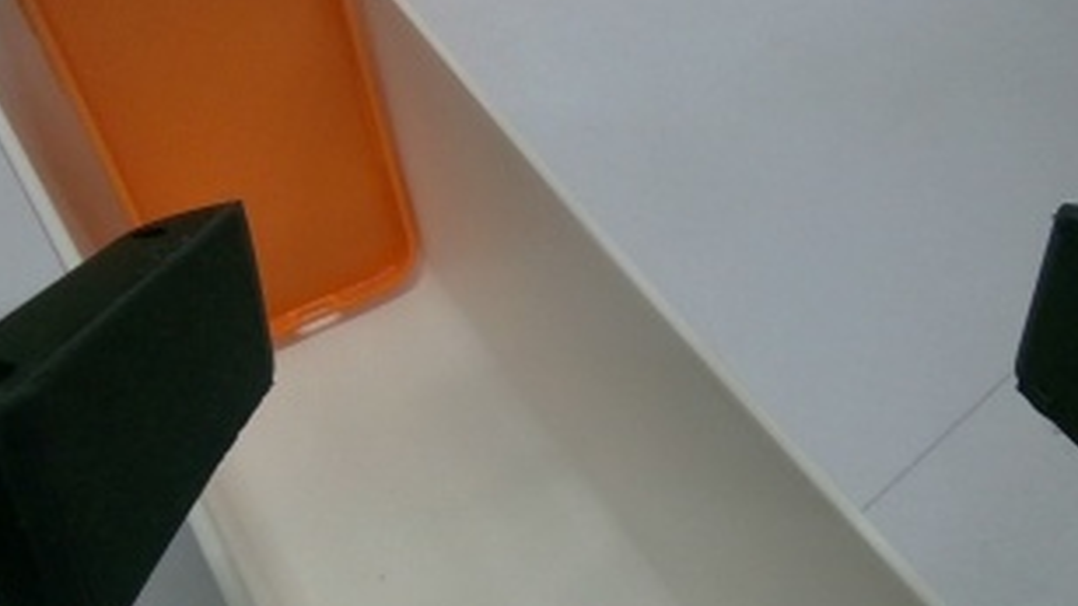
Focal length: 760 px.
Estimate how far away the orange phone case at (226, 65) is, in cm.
19.2
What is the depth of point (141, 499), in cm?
6.7
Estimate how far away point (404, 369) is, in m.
0.24
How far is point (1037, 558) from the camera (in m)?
0.24
